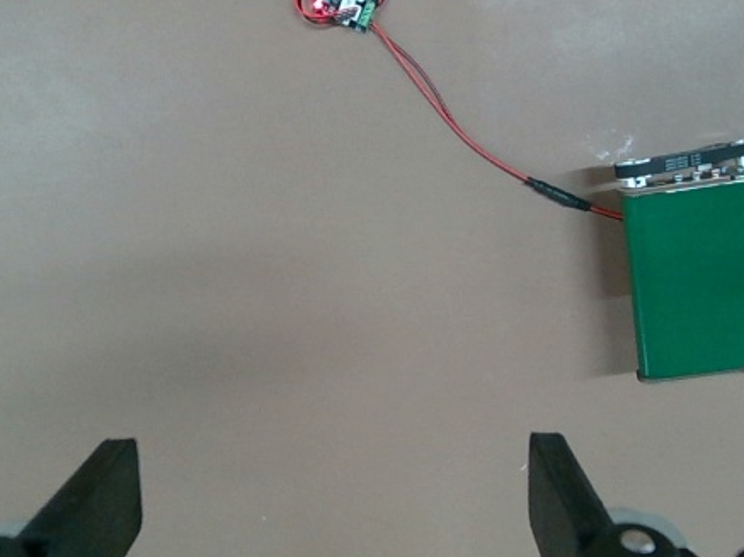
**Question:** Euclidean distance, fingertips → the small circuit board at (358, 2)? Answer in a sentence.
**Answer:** The gap is 44.5 cm.

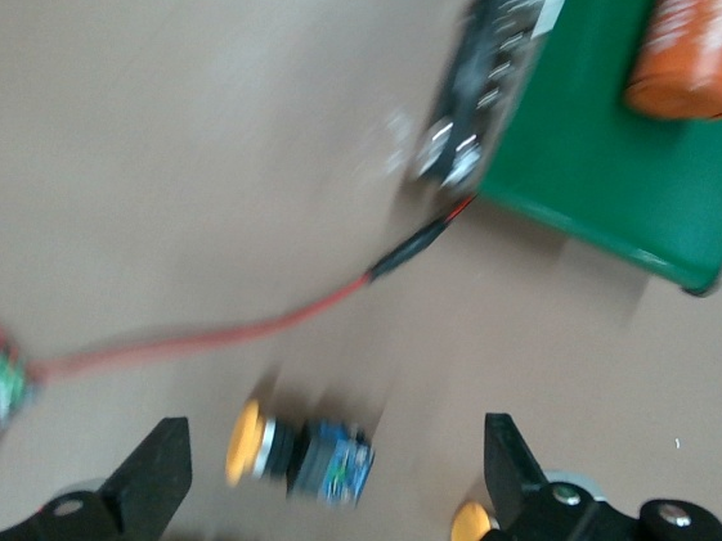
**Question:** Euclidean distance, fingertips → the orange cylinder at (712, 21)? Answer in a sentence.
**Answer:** The gap is 23.6 cm.

